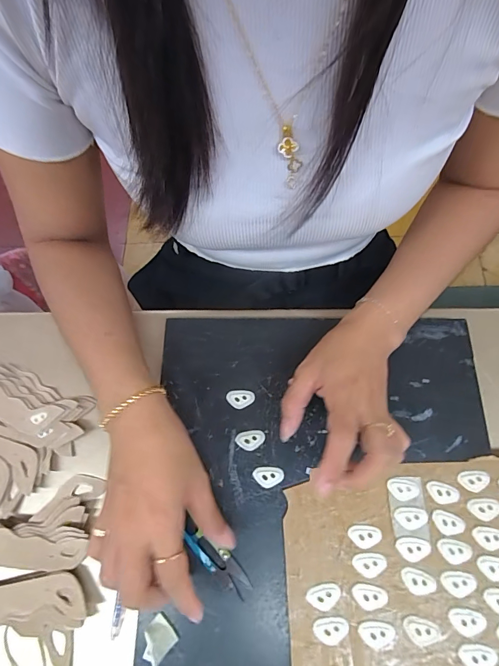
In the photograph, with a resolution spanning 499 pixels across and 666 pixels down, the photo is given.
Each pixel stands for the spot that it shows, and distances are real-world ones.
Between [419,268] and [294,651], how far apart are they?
32.6cm

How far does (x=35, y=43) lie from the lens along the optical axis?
19.4cm

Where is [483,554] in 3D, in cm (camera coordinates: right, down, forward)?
(18.5, 17.5, 29.4)

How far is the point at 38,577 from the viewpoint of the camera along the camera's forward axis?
1.036 ft

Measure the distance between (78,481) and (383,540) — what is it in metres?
0.279

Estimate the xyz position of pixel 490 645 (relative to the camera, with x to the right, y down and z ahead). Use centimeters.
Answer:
(17.5, 22.6, 27.0)

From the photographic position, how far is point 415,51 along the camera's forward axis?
0.639 feet

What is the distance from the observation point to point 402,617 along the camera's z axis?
0.281 meters

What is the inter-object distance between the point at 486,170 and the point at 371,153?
0.153 meters

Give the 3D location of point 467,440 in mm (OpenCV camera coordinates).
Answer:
(195, 96, 333)

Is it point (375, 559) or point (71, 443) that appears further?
point (71, 443)

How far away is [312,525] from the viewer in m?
0.310

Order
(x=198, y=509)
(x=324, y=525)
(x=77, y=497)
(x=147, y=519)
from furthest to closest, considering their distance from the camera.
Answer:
(x=77, y=497), (x=324, y=525), (x=198, y=509), (x=147, y=519)

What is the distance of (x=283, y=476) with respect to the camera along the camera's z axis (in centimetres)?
32.8

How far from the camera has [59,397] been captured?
1.254 feet

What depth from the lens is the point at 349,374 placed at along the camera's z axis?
0.934ft

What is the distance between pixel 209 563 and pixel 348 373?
192mm

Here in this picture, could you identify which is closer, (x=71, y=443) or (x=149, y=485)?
(x=149, y=485)

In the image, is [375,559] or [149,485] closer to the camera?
[149,485]

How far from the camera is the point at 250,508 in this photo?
1.055 feet

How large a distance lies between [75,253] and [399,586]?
38.5 centimetres

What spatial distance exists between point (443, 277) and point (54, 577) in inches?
16.94

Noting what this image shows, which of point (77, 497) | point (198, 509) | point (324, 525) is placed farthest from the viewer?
point (77, 497)
